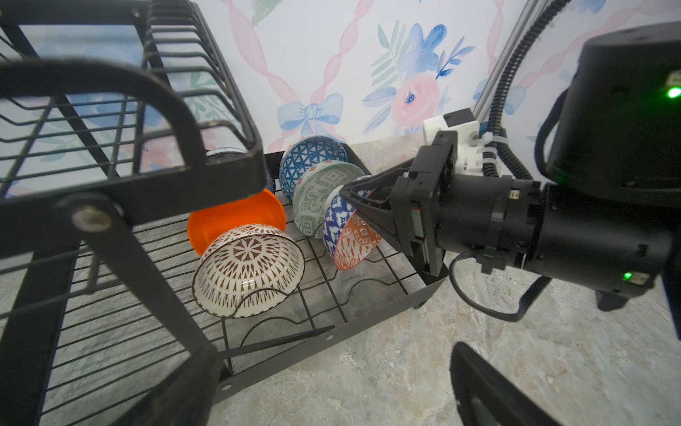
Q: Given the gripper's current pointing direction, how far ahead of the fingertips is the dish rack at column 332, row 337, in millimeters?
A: approx. 103 mm
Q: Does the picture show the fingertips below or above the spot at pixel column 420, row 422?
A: above
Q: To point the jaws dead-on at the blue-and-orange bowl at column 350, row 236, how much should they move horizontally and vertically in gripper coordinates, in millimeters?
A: 20 mm right; 46 mm down
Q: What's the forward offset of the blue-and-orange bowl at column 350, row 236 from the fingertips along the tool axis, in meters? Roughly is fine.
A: approx. 0.17 m
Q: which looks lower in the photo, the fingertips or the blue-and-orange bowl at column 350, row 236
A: the fingertips
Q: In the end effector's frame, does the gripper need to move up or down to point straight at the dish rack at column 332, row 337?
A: down
